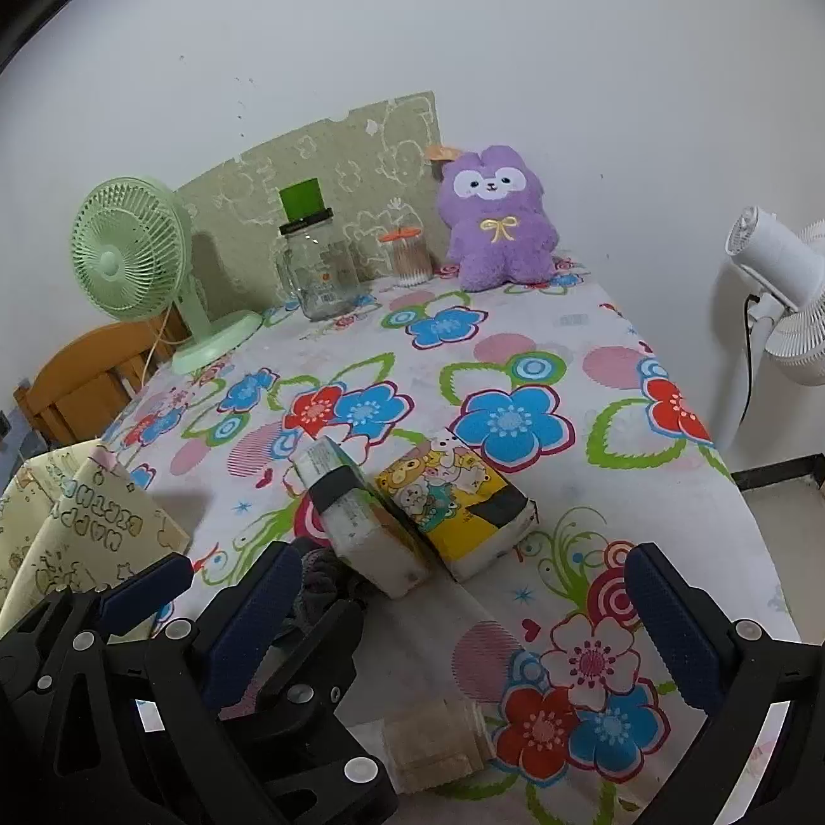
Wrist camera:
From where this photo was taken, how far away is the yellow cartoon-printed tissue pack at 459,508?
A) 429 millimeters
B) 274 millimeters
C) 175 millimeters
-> C)
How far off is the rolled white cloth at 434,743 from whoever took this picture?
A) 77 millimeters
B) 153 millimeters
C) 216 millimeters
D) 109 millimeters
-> D)
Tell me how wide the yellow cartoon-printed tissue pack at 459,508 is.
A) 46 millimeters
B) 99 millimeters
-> A)
